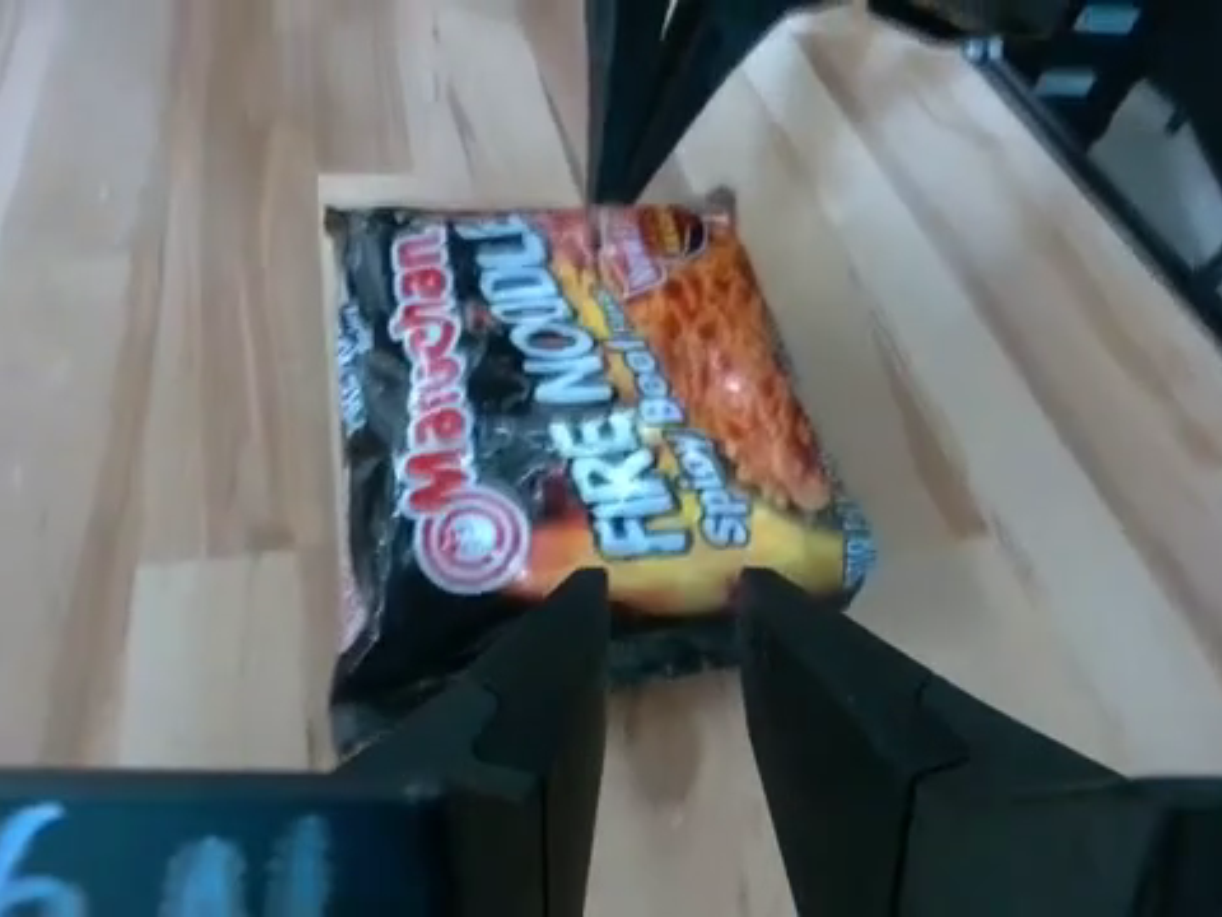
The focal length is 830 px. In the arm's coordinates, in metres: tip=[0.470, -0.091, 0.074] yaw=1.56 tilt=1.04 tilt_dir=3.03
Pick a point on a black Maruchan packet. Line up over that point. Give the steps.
Black Maruchan packet: at (579, 431)
Spot straight below the gripper: (597, 800)
Error right in the picture ≈ -0.010 m
Error up in the picture ≈ 0.068 m
Picture right, in the arm's axes = (cos(yaw), sin(yaw)) = (cos(1.56), sin(1.56)) = (0.011, 1.000)
Picture up, in the arm's axes = (-sin(yaw), cos(yaw)) = (-1.000, 0.011)
Move = error right * picture right + error up * picture up = -0.010 * (0.011, 1.000) + 0.068 * (-1.000, 0.011) = (-0.068, -0.009) m
Target = tip + move = (0.470, -0.091) + (-0.068, -0.009) = (0.402, -0.100) m
Length of the move = sqrt((-0.068)^2 + (-0.009)^2) = 0.069 m
Lined up before moving (within 0.02 m)? 0.069 >= 0.02, so no
